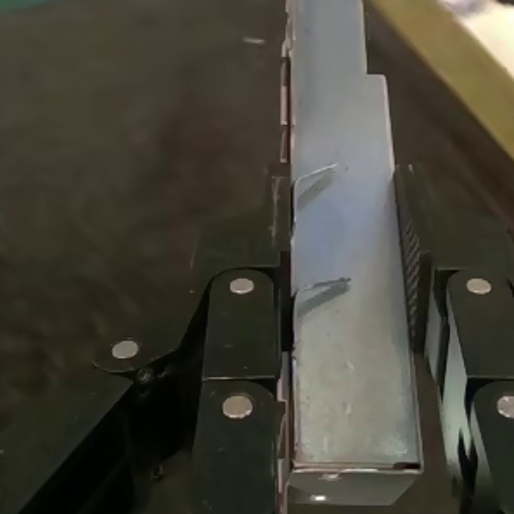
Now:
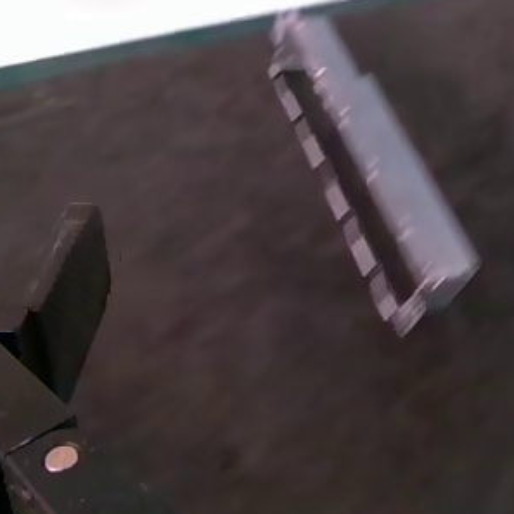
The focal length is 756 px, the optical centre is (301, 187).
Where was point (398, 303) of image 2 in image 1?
hidden
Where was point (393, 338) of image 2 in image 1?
hidden
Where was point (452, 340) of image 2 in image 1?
hidden
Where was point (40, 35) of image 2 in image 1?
out of view
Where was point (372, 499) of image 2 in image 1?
out of view
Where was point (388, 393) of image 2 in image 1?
out of view
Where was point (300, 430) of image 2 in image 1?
out of view
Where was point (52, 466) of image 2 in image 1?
on the gripper
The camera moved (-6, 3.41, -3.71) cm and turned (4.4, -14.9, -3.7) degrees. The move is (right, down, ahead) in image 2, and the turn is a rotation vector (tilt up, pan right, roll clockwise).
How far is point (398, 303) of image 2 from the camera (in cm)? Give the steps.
Match in image 1: hidden, so can't triangulate
Estimated depth ≈ 27.5 cm
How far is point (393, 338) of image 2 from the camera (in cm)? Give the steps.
Match in image 1: hidden, so can't triangulate
Estimated depth ≈ 27.2 cm
